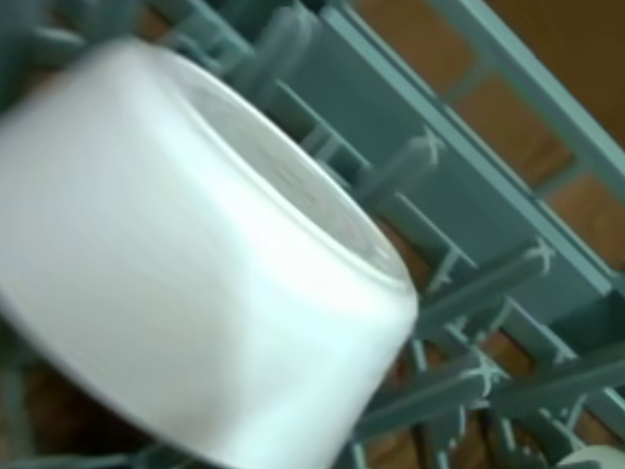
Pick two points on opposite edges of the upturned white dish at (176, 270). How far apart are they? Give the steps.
Actual size ≈ 10.3 cm
Edge pixels: (12, 110), (358, 417)
Size in pixels = √((358 - 12)² + (417 - 110)²) = 463 px
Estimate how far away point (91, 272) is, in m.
0.137
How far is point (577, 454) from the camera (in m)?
0.277
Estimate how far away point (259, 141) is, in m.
0.167
